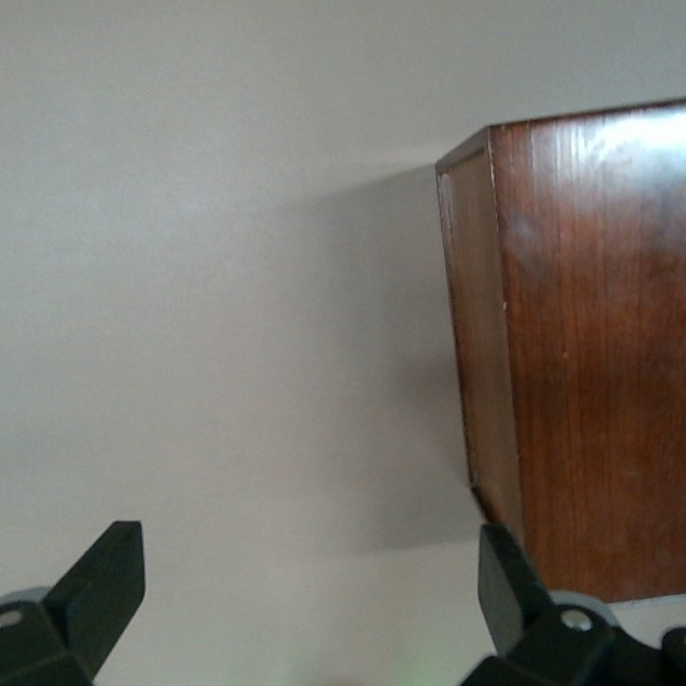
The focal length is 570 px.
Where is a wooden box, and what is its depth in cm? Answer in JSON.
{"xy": [629, 247], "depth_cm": 36.5}
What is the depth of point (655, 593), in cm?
40.9
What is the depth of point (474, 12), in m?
0.535
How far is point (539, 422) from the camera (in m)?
0.386
